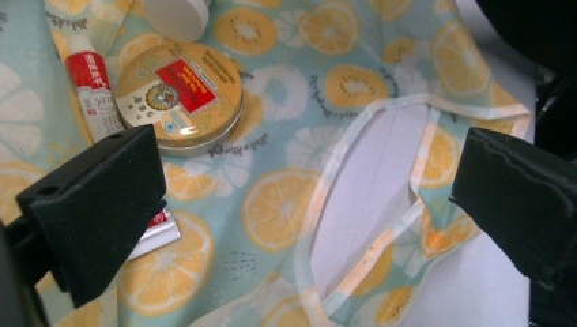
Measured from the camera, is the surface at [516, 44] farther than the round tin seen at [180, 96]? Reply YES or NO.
YES
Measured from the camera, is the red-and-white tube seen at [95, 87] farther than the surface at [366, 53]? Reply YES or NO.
NO
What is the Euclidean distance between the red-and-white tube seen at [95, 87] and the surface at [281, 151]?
Looks like 11.1 centimeters.
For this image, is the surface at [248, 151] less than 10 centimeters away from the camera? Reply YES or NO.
NO
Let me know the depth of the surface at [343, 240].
Approximately 17.1 centimeters.
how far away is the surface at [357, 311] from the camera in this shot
Roughly 15.6 centimeters.
